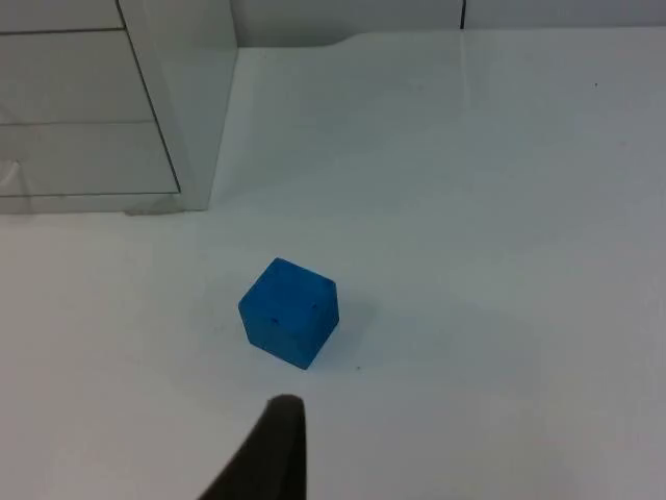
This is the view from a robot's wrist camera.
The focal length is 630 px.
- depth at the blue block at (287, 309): 420 mm.
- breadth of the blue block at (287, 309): 67 mm.
